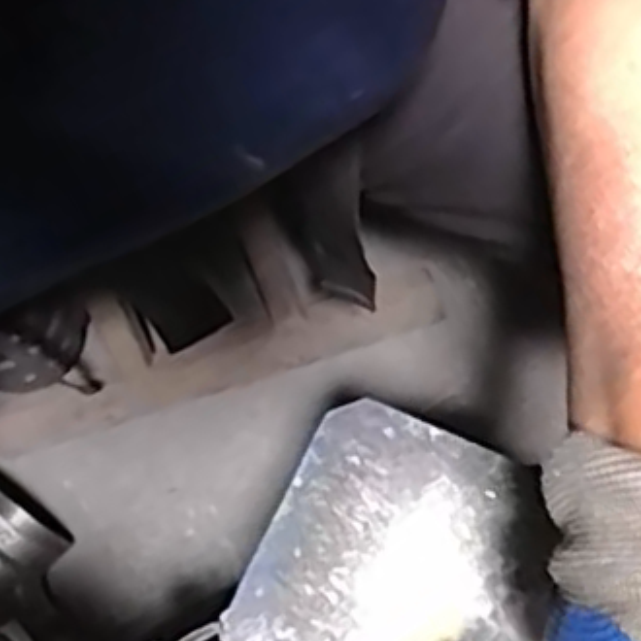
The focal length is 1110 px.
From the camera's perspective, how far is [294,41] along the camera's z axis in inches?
10.32

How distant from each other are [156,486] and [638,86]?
558 mm

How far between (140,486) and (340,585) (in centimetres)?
34.1

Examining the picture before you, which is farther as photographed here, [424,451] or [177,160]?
[424,451]

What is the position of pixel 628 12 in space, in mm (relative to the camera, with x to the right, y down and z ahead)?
(82, -82, 292)

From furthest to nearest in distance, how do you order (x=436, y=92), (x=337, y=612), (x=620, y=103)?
(x=337, y=612) > (x=436, y=92) > (x=620, y=103)

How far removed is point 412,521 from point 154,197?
22.6 cm

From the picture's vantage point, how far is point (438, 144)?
0.397m

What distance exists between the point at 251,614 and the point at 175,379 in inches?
12.79

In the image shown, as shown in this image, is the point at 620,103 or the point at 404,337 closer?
the point at 620,103

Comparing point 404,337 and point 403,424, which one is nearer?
point 403,424

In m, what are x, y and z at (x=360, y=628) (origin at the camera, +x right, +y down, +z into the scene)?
(0.017, 0.127, 0.459)

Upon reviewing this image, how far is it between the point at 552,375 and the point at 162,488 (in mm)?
279

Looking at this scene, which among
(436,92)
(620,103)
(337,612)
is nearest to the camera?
(620,103)

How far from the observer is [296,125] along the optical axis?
0.297 metres

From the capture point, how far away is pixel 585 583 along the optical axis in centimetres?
26.3

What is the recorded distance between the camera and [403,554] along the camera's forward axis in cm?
46.7

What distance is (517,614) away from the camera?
1.474 feet

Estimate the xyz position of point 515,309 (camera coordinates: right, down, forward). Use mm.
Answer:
(137, -7, 769)

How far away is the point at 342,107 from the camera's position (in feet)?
0.984

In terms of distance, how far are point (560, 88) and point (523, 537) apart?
0.731 feet

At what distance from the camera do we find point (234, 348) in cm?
77.4

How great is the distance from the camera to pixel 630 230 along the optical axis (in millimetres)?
279
